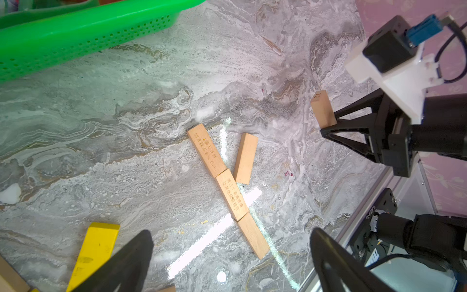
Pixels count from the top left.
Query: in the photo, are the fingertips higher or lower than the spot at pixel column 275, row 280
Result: In the photo, the fingertips appear higher than the spot at pixel column 275, row 280.
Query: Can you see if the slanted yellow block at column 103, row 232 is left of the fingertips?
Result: yes
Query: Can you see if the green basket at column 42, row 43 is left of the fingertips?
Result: yes
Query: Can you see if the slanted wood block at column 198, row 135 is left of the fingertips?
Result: yes
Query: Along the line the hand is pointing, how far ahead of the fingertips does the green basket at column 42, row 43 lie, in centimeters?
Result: 6.5 cm ahead.
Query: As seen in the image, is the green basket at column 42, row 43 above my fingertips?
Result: Yes.
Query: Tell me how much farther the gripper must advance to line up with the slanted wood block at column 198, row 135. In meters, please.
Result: Estimated 0.151 m.
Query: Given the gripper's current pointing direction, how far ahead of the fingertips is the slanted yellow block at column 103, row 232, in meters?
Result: The slanted yellow block at column 103, row 232 is 0.060 m ahead.
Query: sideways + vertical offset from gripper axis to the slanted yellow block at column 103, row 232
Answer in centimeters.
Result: Move the gripper 14.6 cm left and 8.0 cm down.
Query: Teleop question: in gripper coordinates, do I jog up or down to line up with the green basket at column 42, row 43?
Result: For pointing at the green basket at column 42, row 43, the required vertical shift in the gripper's own frame is up.
